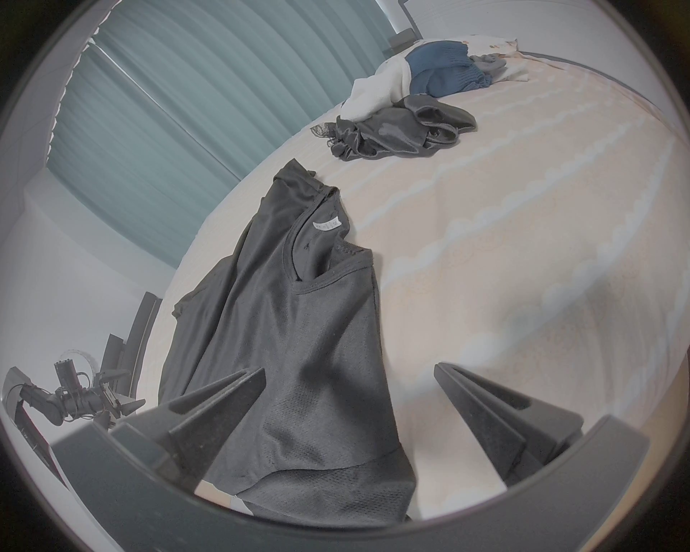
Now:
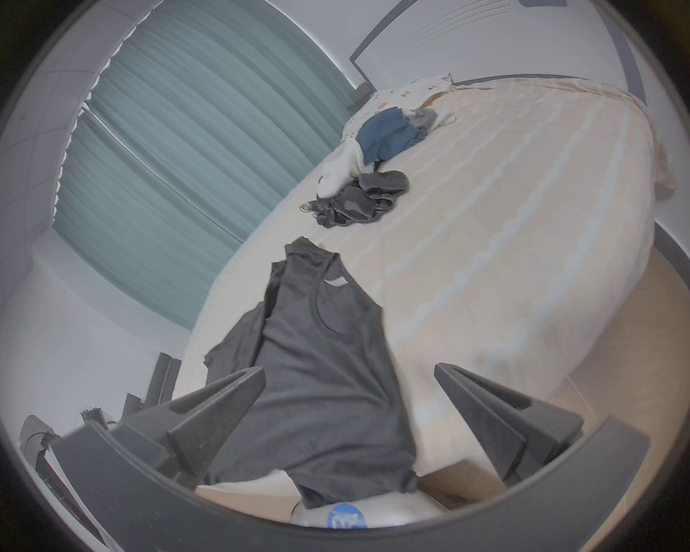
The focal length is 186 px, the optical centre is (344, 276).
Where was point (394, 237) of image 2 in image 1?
[459, 180]
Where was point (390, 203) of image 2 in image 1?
[452, 136]
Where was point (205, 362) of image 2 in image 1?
[174, 313]
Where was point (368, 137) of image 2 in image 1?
[421, 60]
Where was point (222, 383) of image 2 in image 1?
on the gripper
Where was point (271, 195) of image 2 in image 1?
[280, 132]
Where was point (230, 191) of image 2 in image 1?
[235, 122]
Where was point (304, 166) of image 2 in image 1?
[324, 105]
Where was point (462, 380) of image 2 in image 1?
on the gripper
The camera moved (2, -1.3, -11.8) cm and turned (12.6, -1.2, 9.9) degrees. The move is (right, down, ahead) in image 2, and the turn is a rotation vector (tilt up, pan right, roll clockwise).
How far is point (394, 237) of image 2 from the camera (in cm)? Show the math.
Same point in image 1: (459, 180)
Lens distortion: too large to triangulate
Estimated depth ≈ 27.8 cm
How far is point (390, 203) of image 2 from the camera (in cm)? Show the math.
Same point in image 1: (452, 136)
Lens distortion: too large to triangulate
Estimated depth ≈ 32.2 cm
